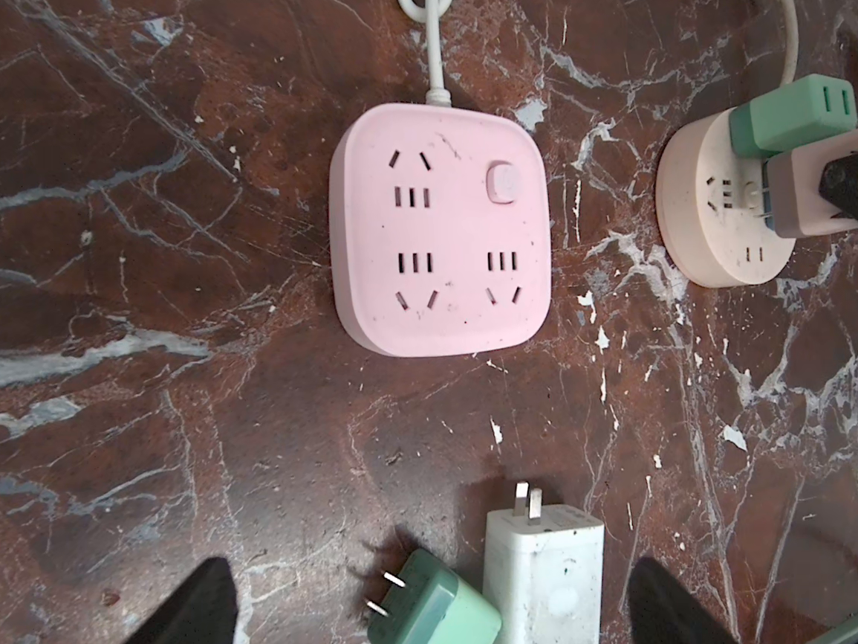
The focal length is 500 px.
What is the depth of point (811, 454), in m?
0.376
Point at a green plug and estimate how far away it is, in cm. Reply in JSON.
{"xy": [804, 112], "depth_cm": 25.9}
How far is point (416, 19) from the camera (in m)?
0.236
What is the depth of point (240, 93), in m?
0.205
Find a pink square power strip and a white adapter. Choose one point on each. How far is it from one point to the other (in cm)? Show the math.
Pink square power strip: at (437, 174), depth ≈ 21.0 cm
White adapter: at (541, 540), depth ≈ 22.9 cm
Offset in the image plane ≈ 15.9 cm
Depth offset = 22.9 − 21.0 = 1.9 cm
Total distance = √(offset in the image plane² + depth offset²) = √(15.9² + 1.9²) = 16.0 cm
